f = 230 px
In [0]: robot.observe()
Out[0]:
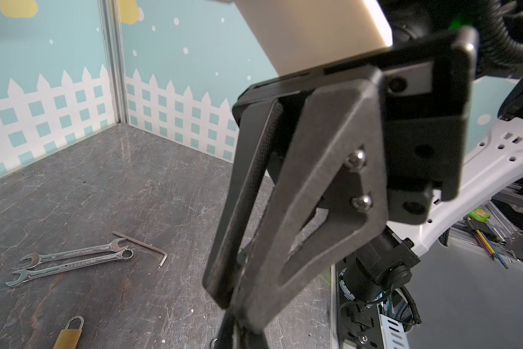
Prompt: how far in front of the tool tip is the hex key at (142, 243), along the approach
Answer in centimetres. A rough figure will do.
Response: 27 cm

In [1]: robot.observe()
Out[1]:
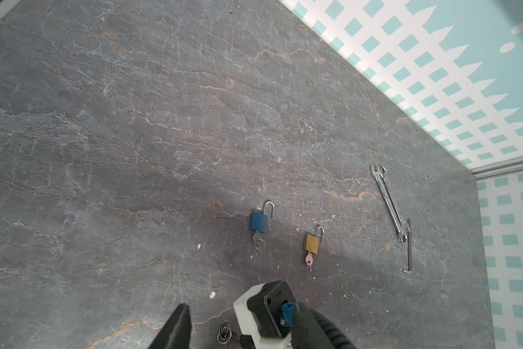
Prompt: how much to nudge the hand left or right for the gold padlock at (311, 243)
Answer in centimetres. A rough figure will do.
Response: Right: 12 cm

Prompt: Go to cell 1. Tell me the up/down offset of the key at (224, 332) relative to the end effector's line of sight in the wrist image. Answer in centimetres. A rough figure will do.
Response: Down: 19 cm

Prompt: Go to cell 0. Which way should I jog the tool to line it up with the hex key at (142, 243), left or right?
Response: Left

